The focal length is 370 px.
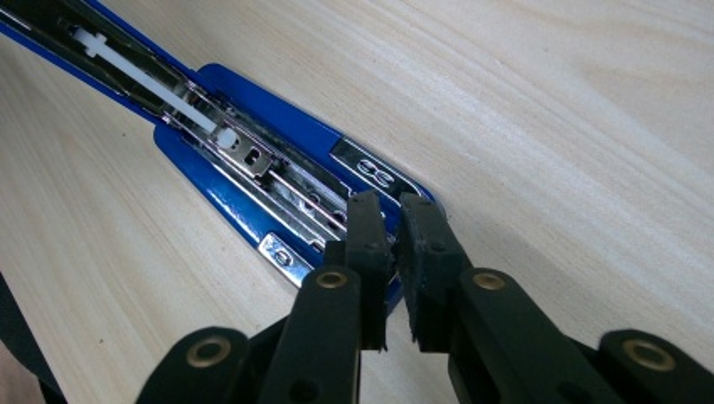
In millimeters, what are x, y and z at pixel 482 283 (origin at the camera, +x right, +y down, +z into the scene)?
(23, 15, 66)

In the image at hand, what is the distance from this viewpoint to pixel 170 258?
6.39 inches

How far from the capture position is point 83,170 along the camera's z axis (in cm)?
19.0

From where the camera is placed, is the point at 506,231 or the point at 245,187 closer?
the point at 506,231

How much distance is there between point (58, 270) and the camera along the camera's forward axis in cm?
17.8

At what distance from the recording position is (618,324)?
113 millimetres

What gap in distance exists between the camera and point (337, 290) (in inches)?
2.51

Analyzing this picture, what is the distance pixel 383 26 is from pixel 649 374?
0.155 m

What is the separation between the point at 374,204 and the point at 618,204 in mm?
89

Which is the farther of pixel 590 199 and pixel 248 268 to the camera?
pixel 248 268

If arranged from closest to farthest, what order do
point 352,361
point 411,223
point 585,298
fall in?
point 352,361, point 411,223, point 585,298

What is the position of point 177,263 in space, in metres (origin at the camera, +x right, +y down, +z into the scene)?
(-0.079, 0.027, 0.161)

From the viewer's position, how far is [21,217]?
0.194 metres

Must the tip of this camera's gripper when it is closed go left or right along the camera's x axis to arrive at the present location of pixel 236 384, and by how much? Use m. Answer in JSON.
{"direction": "left", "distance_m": 0.025}

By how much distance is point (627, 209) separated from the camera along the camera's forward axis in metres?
0.120

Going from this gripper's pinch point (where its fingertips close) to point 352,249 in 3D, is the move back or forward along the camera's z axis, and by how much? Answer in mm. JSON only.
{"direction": "back", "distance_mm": 41}

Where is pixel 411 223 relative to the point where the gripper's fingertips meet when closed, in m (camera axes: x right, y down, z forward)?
(0.003, -0.002, -0.034)

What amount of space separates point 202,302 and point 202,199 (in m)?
0.045

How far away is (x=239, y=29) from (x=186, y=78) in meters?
0.055

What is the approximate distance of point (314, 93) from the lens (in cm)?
16.3

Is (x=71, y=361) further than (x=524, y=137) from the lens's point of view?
Yes

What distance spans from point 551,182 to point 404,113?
0.061m

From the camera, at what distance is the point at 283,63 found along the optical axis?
0.172m

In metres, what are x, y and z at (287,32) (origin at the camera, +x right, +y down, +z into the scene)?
(-0.034, -0.082, 0.176)

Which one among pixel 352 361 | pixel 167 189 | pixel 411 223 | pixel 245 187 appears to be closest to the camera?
pixel 352 361

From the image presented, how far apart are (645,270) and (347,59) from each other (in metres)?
0.137

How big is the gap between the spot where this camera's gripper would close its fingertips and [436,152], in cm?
4.5
